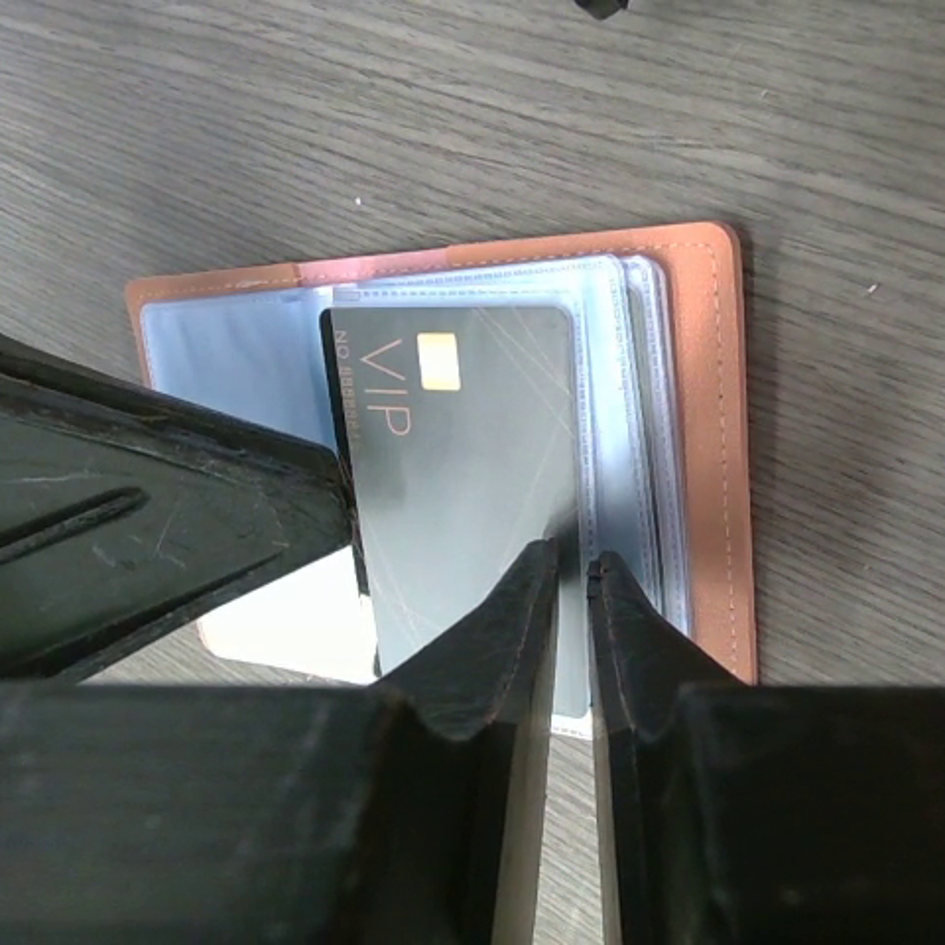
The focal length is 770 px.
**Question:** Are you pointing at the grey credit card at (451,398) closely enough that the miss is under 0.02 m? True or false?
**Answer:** False.

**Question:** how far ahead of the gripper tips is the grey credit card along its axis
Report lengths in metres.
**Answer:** 0.023 m.

